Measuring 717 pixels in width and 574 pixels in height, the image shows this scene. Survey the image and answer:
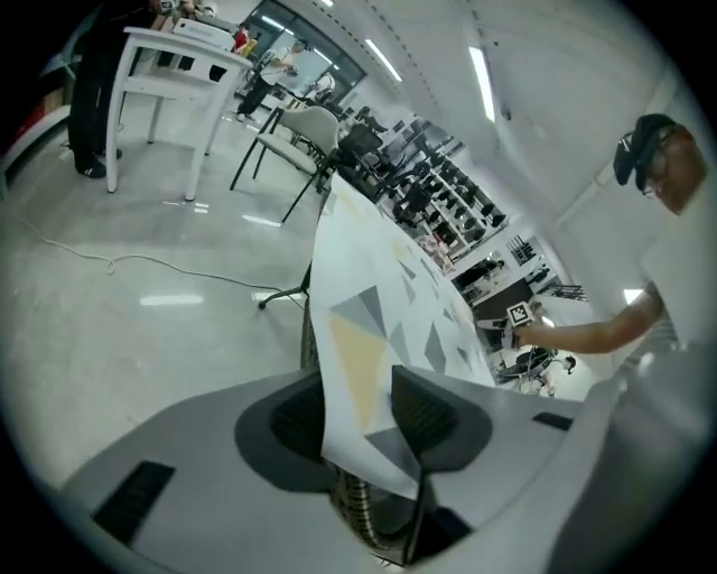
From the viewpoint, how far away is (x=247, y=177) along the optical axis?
1.096m

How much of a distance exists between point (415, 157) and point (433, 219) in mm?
5367

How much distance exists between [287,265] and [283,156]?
2.167 ft

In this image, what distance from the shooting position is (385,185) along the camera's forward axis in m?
1.645

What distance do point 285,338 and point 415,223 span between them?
3162 millimetres

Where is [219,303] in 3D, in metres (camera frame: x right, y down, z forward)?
(-0.603, 0.080, 0.591)

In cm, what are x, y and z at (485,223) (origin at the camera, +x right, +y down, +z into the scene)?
(221.7, -108.5, 251.8)

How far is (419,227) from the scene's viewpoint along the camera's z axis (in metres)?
3.433

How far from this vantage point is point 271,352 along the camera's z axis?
662mm

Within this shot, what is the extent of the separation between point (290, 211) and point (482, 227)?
2971 millimetres

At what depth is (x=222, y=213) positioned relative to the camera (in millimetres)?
786

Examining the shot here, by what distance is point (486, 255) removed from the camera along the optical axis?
2992 mm

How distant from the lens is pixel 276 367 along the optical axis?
643 millimetres

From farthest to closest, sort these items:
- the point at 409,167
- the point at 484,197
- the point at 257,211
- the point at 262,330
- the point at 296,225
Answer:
the point at 409,167
the point at 484,197
the point at 296,225
the point at 257,211
the point at 262,330

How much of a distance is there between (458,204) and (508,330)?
3.111 metres

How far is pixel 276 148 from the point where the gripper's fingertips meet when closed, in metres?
1.180

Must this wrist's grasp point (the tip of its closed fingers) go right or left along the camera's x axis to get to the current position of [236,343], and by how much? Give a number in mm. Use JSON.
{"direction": "left", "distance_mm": 509}

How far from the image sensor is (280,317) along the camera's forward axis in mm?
784

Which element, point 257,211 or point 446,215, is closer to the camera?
point 257,211

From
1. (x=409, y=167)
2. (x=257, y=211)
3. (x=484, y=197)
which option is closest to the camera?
(x=257, y=211)

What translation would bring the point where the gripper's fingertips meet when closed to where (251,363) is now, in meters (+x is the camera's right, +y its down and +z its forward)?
(-0.450, 0.268, 0.465)

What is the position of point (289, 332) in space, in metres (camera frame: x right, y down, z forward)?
(-0.352, 0.236, 0.777)

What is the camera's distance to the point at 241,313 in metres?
0.647

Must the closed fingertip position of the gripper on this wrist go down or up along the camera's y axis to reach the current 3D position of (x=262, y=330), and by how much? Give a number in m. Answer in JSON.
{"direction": "down", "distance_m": 0.153}

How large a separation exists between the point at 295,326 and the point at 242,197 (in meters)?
0.974

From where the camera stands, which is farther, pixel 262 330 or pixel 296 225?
pixel 296 225

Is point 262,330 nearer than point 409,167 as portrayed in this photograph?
Yes
